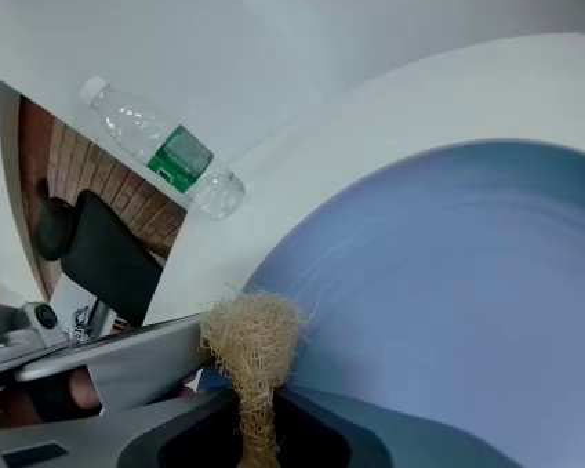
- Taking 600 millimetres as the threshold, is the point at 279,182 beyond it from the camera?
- No
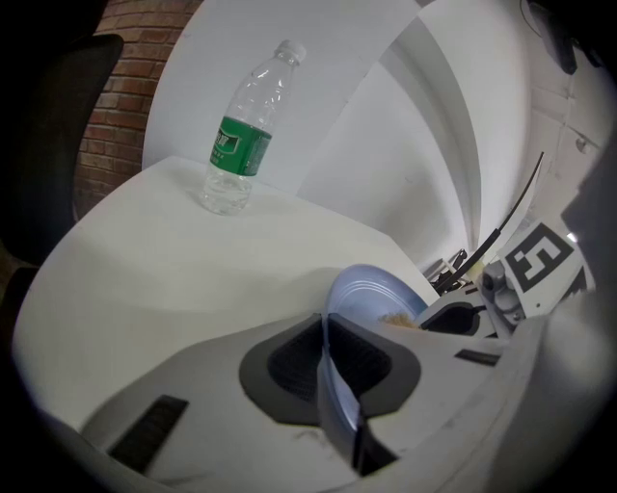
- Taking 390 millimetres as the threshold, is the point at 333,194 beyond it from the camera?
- Yes
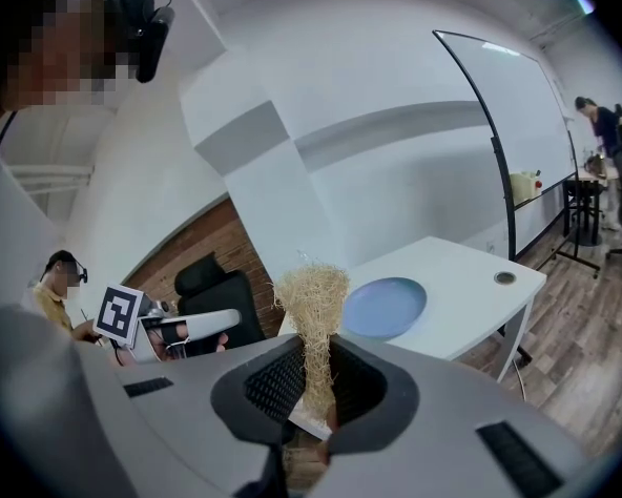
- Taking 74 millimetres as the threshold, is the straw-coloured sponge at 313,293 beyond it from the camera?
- Yes
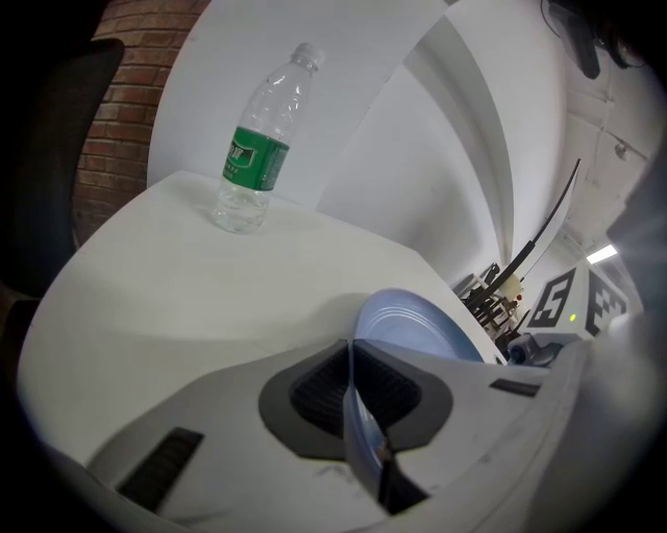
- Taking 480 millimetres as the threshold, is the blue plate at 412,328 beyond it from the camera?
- No
